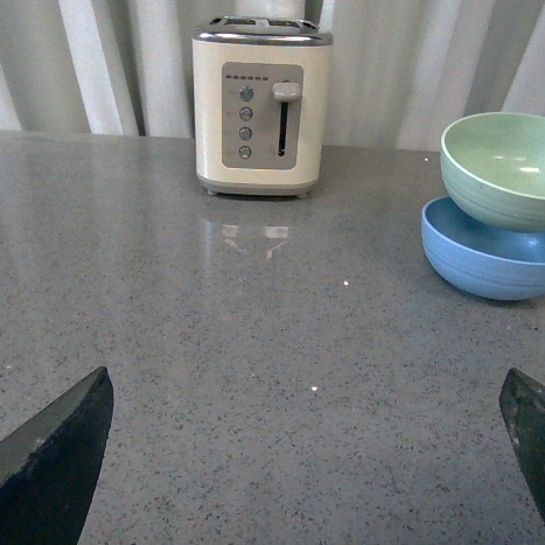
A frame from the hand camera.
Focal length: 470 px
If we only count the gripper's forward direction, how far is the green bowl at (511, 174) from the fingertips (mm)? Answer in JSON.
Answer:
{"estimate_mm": 348}
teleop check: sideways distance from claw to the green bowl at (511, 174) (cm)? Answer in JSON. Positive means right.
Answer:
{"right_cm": 22.8}
